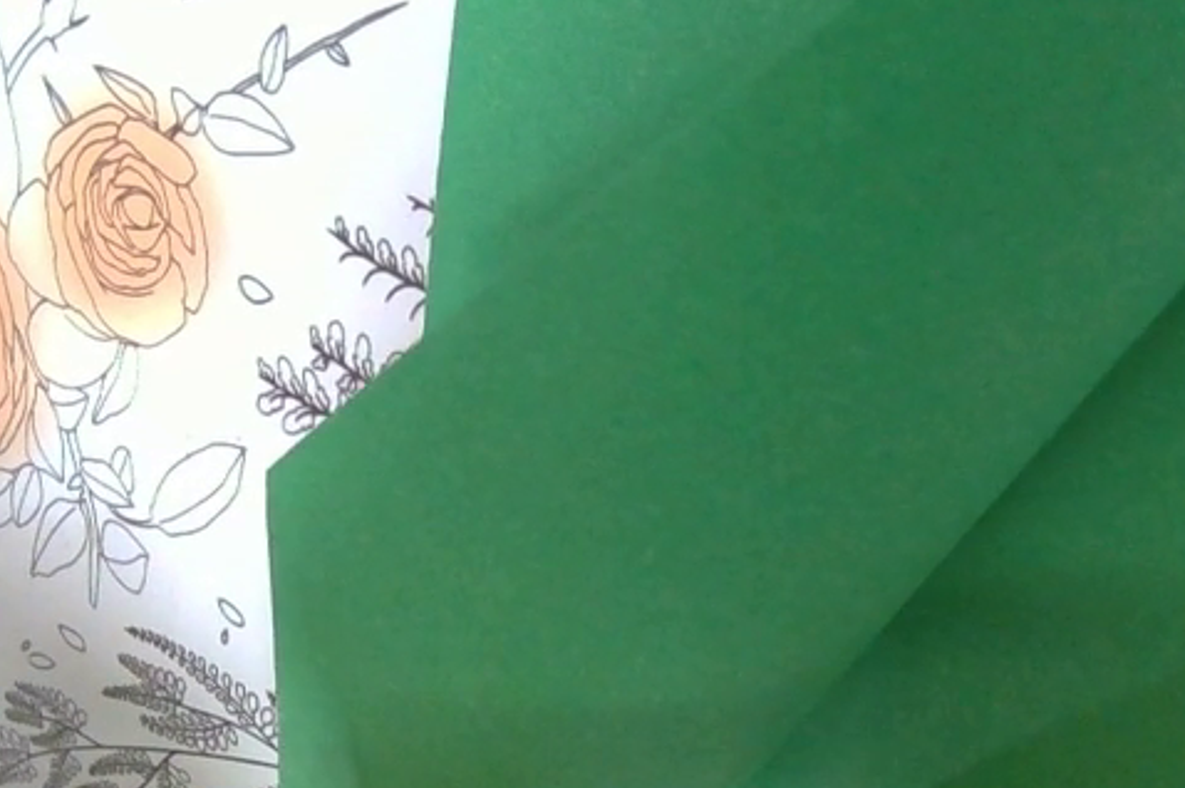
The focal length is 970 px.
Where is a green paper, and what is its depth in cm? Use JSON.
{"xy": [757, 335], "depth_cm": 7.1}
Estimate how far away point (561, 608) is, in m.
0.082
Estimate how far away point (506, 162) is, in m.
0.082
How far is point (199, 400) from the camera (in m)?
0.111
